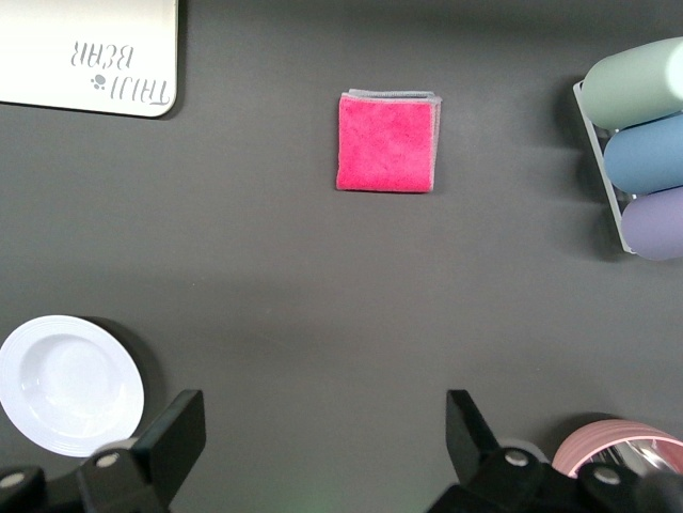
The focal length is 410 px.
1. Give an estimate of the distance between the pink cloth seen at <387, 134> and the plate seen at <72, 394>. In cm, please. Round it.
That's roughly 60 cm.
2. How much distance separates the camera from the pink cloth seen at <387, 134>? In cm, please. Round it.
Depth: 50 cm.
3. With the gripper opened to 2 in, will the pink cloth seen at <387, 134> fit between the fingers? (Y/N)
N
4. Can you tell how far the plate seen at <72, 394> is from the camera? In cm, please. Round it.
Estimated at 62 cm.
